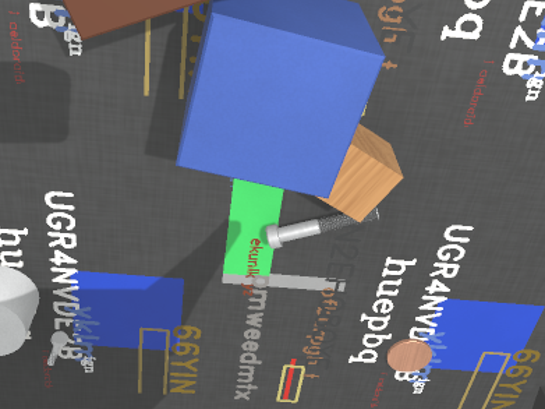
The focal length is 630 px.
<question>Distance of the cube at pixel [279, 87] relative to the bolt at pixel [310, 228] (centimeters)? Tell me briefly.</question>
<answer>Looks like 8.9 cm.</answer>
<question>Calculate the distance from point [395, 18] to point [445, 165]. (in centimeters) Tell me briefly.</question>
<answer>Approximately 6.2 cm.</answer>
<question>Tell me the distance from the camera to point [353, 214]. (in centimeters) Tell me briefly.</question>
<answer>About 22.3 cm from the camera.</answer>
<question>From the camera, how far is the bolt at pixel [310, 228] (centimeters)? Answer in a sentence.</question>
<answer>It's roughly 24.6 cm from the lens.</answer>
